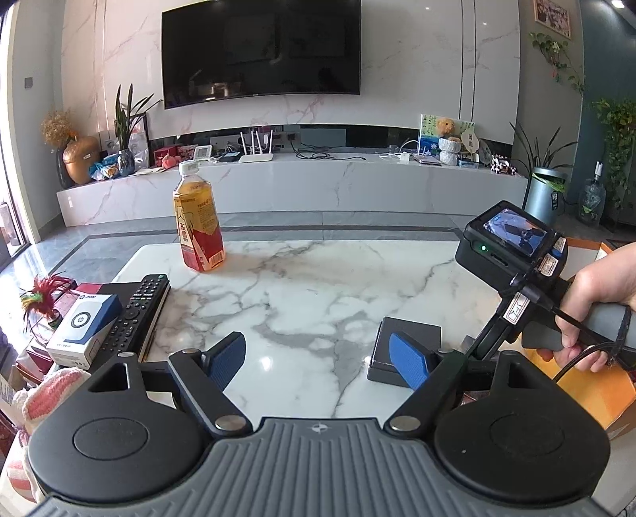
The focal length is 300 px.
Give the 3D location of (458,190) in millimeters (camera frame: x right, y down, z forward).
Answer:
(848, -453, 1624)

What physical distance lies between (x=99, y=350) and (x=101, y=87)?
2.205 meters

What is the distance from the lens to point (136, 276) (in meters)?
0.456

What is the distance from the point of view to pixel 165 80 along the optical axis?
137.1 centimetres

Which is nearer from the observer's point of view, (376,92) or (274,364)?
(274,364)

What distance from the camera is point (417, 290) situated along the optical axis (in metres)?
0.427

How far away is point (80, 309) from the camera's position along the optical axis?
0.305m

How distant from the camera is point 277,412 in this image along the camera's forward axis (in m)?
0.262

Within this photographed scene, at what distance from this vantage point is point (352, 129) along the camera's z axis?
1704 mm

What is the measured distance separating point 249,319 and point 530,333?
0.318 m

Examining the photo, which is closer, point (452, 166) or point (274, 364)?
point (274, 364)

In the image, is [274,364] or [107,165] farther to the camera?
[107,165]

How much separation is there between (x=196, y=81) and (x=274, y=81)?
47.6 cm

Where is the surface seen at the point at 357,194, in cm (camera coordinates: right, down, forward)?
(21.8, -40.1, 164.9)

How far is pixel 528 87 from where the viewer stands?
4.695 feet

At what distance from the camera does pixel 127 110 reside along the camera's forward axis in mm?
1420

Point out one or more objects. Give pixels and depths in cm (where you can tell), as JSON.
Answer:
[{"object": "white-and-blue carton", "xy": [85, 330], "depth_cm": 27.5}, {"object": "black remote", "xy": [139, 313], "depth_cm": 33.6}, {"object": "orange box", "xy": [588, 390]}, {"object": "tea bottle", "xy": [198, 227], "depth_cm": 42.6}, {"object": "grey box", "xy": [421, 333]}]

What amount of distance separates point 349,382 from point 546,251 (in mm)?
225
